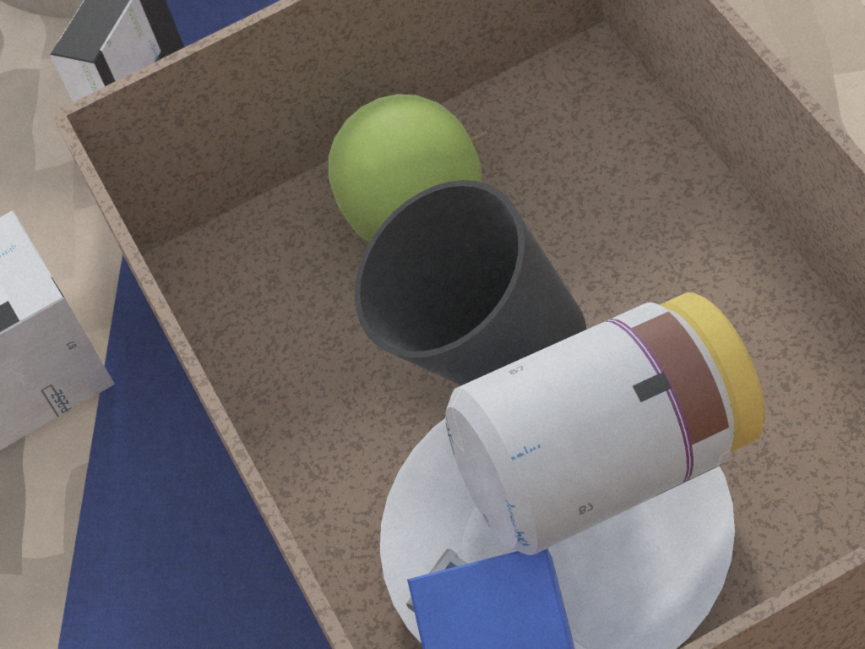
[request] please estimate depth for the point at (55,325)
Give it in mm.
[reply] 892
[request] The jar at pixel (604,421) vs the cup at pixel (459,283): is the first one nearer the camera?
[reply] yes
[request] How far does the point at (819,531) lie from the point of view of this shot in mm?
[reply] 835
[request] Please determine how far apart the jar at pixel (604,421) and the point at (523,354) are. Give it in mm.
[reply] 90
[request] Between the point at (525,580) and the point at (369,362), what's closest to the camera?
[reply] point at (525,580)
